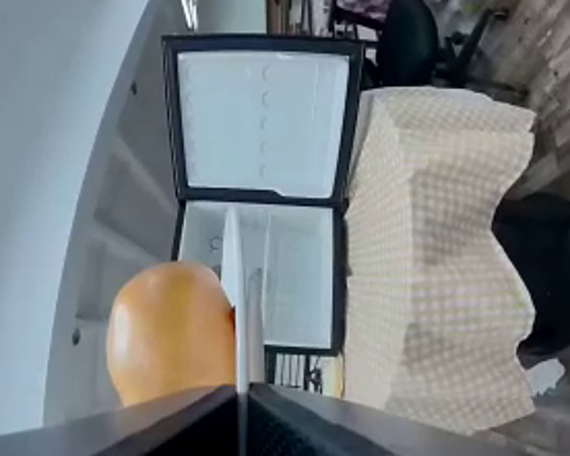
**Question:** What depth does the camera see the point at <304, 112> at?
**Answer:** 721 mm

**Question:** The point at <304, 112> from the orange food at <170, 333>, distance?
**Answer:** 682 mm

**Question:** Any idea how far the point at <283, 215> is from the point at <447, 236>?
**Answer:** 526 mm

